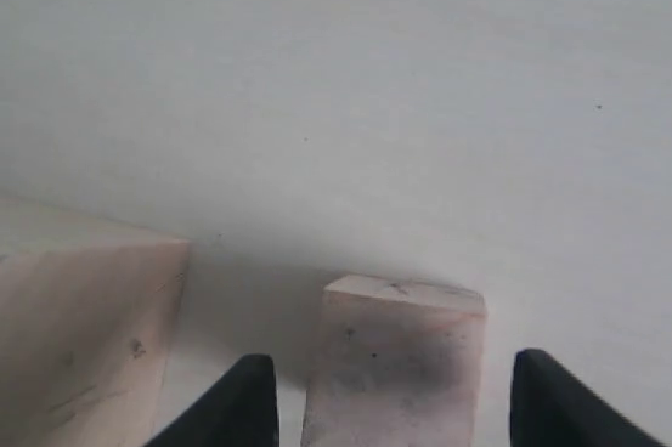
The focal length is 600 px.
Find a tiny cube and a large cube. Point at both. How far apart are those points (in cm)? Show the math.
Tiny cube: at (391, 382), depth ~ 14.2 cm
Large cube: at (73, 351), depth ~ 14.7 cm
Difference in the image plane ~ 7.8 cm
Depth difference = 14.7 - 14.2 = 0.5 cm
Straight-line distance = sqrt(difference in the image plane**2 + depth difference**2) = sqrt(7.8**2 + 0.5**2) = 7.8 cm
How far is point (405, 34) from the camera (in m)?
0.18
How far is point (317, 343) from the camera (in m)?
0.14
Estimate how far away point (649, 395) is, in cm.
17.2
